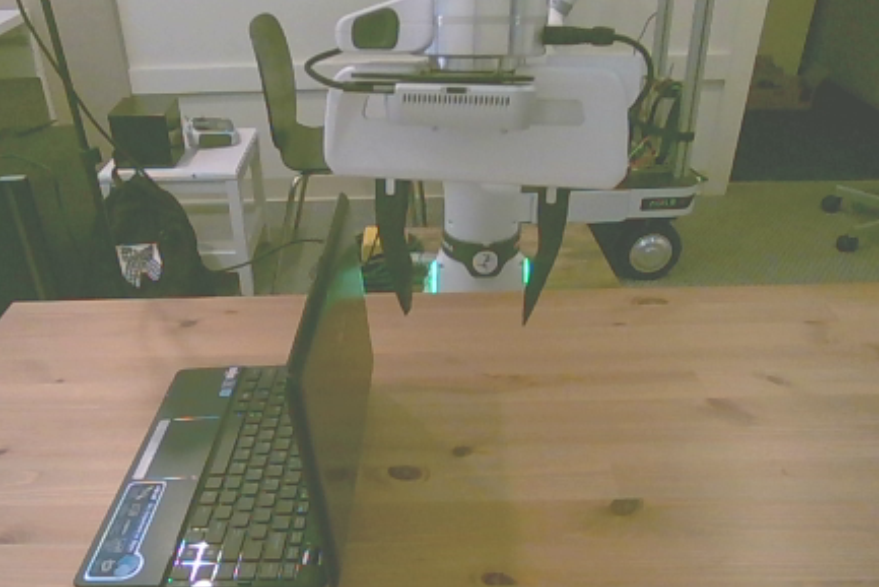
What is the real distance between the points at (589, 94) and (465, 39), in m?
0.08
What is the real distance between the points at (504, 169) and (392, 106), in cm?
8.4
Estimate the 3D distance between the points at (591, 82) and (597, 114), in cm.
2.0
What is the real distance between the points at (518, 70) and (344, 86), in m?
0.11
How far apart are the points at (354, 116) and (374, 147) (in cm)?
2.4
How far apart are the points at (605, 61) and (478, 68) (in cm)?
7.6
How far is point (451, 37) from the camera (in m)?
0.47
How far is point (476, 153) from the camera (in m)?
0.52
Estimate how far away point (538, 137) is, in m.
0.50
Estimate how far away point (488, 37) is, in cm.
46.6
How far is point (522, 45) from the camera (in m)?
0.47
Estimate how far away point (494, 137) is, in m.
0.51
